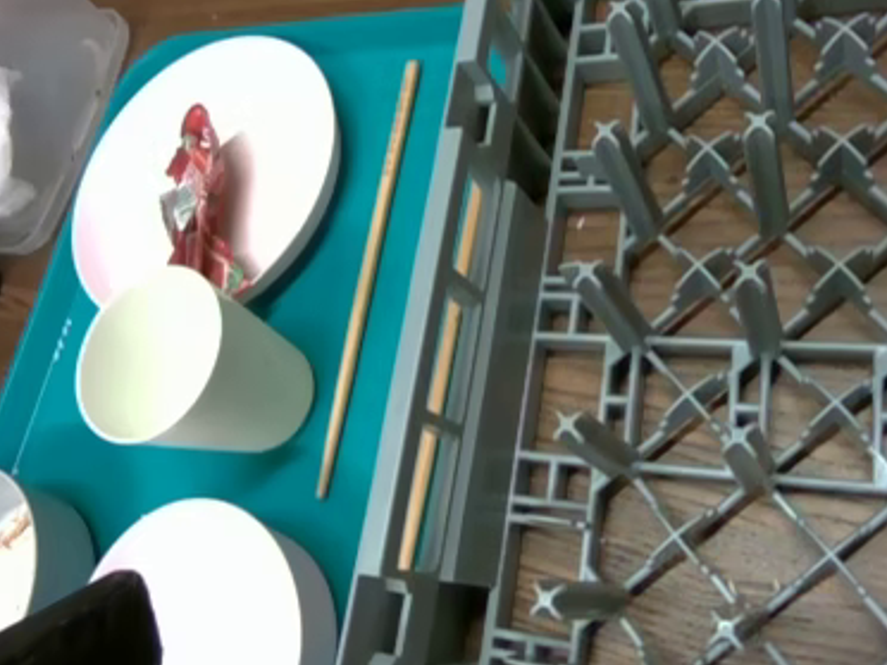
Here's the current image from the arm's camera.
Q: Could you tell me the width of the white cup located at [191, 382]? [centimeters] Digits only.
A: 10.0
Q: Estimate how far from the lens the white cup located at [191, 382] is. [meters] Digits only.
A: 0.319
